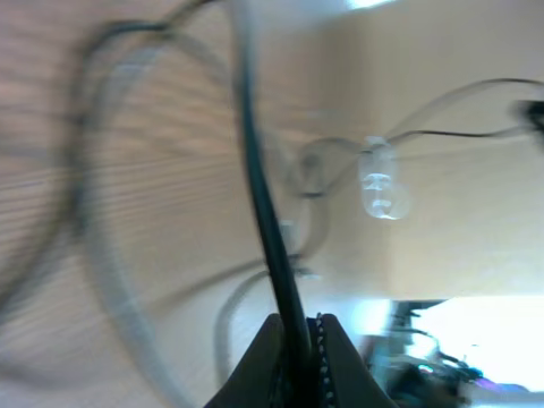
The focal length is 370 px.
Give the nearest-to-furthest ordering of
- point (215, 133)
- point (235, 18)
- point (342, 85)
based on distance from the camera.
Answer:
point (215, 133) → point (235, 18) → point (342, 85)

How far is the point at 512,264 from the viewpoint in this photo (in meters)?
0.915

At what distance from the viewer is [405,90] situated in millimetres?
950

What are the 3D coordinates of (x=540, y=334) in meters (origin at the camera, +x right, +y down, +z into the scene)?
(1.150, 0.562, 1.472)

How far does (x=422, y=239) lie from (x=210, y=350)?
87.1cm

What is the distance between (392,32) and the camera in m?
0.936

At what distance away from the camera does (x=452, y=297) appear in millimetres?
1003

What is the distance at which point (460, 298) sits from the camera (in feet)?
3.263

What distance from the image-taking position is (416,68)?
3.038 feet

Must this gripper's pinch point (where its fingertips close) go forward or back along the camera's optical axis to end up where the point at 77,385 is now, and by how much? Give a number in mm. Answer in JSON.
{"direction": "forward", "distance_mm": 86}

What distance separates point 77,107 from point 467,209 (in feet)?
3.188

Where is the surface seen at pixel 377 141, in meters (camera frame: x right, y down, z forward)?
(0.298, -0.176, 1.011)

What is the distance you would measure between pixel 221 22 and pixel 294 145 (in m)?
0.172

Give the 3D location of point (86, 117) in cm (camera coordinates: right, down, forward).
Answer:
(-9.6, -4.5, 20.0)

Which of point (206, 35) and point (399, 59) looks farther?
point (399, 59)

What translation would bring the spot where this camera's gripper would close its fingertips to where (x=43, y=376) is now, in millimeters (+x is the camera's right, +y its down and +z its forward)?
(-106, 41, 73)

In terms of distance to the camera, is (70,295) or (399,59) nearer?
(70,295)

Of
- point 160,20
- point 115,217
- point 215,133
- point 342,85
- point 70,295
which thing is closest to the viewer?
point 70,295

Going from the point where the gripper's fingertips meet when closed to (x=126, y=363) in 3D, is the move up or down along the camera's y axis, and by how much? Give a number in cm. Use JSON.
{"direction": "down", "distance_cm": 5.3}

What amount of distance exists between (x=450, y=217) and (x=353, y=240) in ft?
1.428

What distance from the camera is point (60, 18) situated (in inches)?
7.60

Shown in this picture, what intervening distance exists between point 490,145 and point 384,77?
0.325 m

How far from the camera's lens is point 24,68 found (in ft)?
0.573

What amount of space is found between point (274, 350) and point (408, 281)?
107.1 cm

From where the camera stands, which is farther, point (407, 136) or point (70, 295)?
point (407, 136)

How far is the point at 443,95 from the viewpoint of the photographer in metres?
0.909

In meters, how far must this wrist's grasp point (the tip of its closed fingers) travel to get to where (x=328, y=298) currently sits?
0.444
